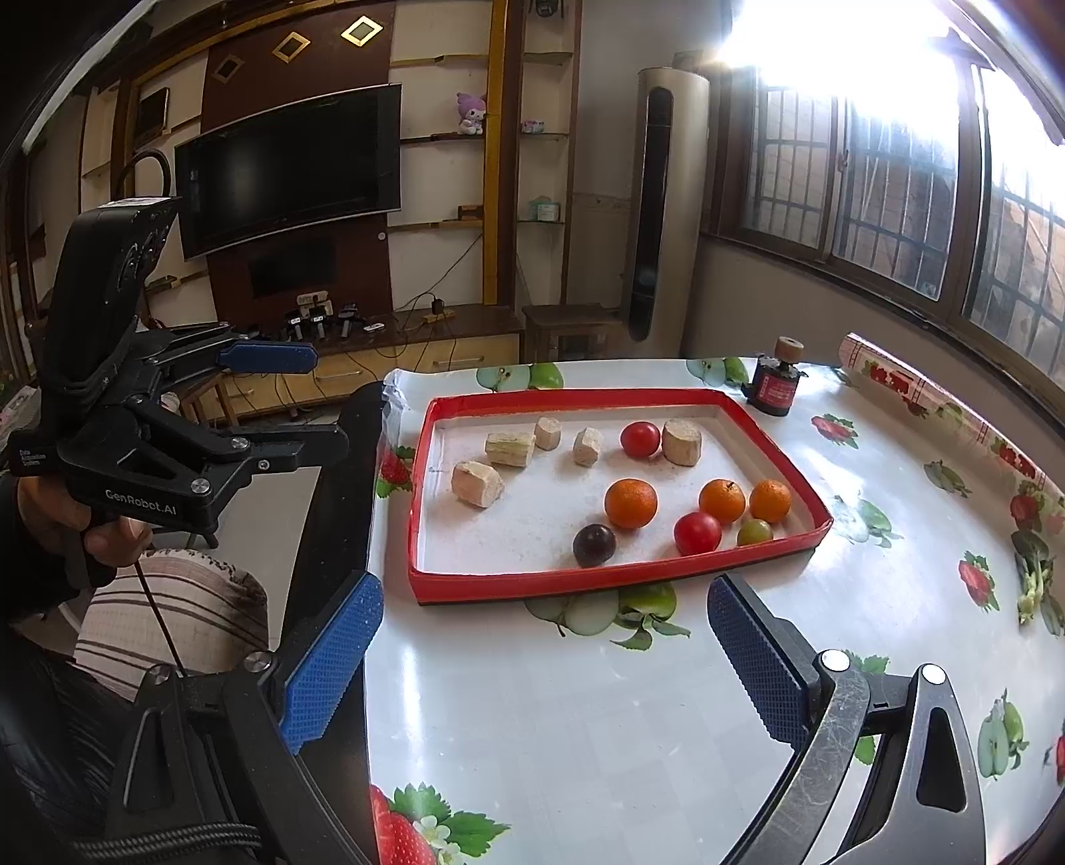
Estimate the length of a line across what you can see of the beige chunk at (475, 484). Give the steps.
True size ≈ 2.8 cm
Edges: (468, 501), (484, 464)
Apparent size = sqrt((484 - 468)^2 + (501 - 464)^2) = 40 px
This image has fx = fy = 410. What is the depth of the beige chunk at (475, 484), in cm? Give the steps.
Distance from the camera = focal length * true size / apparent size = 410 * 2.8 / 40 = 28.7 cm
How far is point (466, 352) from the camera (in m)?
1.82
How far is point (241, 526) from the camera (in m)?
1.27
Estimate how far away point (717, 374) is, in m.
0.48
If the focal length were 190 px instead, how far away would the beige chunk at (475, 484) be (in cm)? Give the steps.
Distance from the camera = focal length * true size / apparent size = 190 * 2.8 / 40 = 13.3 cm
